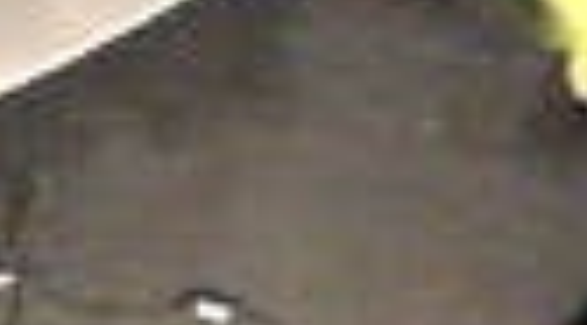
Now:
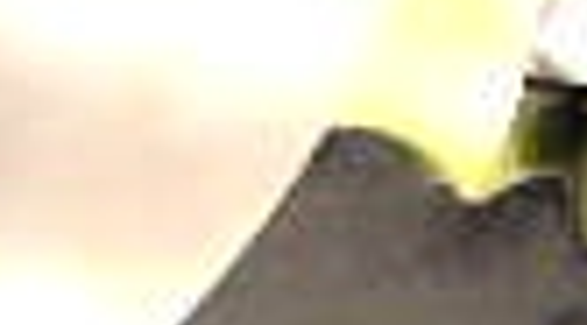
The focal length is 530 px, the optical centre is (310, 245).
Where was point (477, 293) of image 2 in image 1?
[567, 199]
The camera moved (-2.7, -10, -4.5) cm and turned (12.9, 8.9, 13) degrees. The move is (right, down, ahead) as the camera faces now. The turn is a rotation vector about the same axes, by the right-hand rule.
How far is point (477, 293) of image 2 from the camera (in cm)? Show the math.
Match in image 1: (567, 199)
Lens distortion: too large to triangulate
Estimated depth ≈ 198.6 cm
